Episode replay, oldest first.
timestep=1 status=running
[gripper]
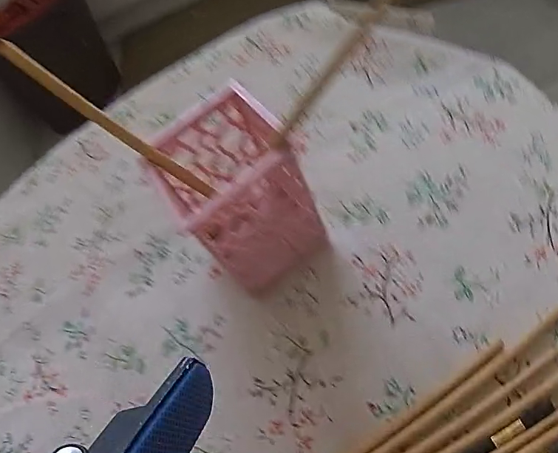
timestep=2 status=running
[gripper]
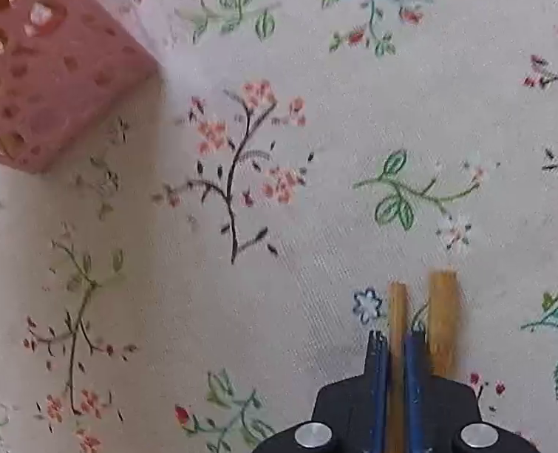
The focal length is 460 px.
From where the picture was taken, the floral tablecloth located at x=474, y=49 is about 12.6 cm away.
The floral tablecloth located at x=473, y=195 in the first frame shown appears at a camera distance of 29.7 cm.
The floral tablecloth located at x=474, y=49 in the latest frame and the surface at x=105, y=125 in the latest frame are 13.1 cm apart.
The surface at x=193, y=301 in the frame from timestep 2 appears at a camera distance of 13.9 cm.
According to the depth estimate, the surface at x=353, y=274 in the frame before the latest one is 29.4 cm from the camera.
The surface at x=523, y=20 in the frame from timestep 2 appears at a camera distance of 12.3 cm.
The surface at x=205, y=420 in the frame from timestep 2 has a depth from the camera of 13.3 cm.
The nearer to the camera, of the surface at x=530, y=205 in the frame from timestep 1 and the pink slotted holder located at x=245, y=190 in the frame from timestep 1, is the pink slotted holder located at x=245, y=190 in the frame from timestep 1.
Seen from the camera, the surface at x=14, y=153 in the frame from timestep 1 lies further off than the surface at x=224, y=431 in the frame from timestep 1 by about 59.3 cm.
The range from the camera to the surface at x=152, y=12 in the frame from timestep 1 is 107.0 cm.
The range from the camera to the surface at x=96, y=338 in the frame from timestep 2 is 14.7 cm.
